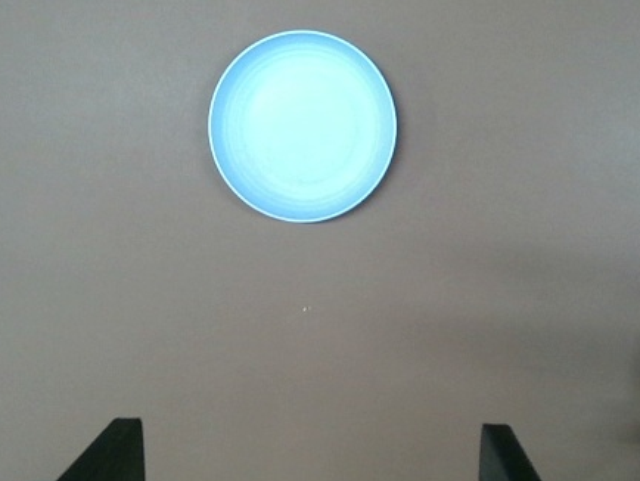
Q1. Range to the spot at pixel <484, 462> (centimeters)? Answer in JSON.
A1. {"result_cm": 14.5}

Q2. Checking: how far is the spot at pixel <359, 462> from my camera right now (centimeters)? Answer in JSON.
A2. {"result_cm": 67.1}

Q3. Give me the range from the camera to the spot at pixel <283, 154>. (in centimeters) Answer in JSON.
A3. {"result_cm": 62.2}

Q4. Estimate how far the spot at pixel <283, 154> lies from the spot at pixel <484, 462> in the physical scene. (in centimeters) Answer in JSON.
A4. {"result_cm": 50.6}

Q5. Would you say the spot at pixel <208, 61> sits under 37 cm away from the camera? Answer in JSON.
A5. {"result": false}

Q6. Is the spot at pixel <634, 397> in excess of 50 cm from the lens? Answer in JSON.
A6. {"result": true}

